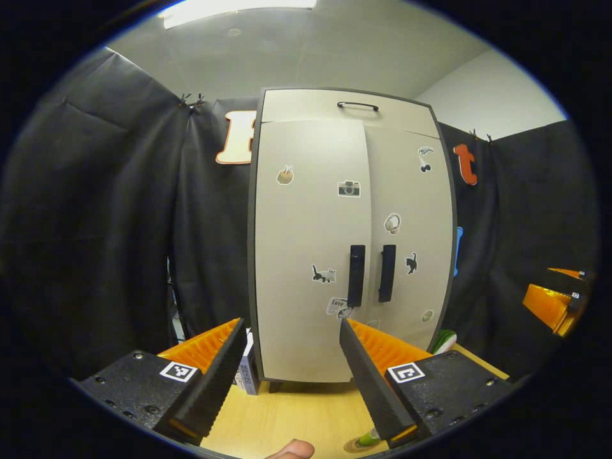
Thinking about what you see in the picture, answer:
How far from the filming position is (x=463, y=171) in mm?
780

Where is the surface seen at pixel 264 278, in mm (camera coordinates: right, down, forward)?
(-82, 113, 392)

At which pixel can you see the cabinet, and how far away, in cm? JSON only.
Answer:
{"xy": [309, 223], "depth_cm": 37.9}

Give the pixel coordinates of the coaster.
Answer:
[357, 447]

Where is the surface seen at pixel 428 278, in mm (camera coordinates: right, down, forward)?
(276, 124, 387)

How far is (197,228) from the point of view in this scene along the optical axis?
719mm

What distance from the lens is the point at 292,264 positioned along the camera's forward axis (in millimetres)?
382

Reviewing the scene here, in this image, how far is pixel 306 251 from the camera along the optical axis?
37.9cm

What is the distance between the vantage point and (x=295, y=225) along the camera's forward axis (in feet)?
1.25

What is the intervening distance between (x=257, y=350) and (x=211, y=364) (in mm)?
434

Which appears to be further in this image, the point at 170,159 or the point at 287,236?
the point at 170,159

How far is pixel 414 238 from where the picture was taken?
381mm

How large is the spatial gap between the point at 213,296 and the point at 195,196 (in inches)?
18.27

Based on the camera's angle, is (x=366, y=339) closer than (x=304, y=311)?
Yes

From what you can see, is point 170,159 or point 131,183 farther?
point 170,159

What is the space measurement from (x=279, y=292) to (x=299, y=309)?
57mm

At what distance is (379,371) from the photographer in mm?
70

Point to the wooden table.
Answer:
[296, 417]

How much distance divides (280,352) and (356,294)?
0.25 m

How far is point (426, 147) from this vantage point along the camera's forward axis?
40.4 cm
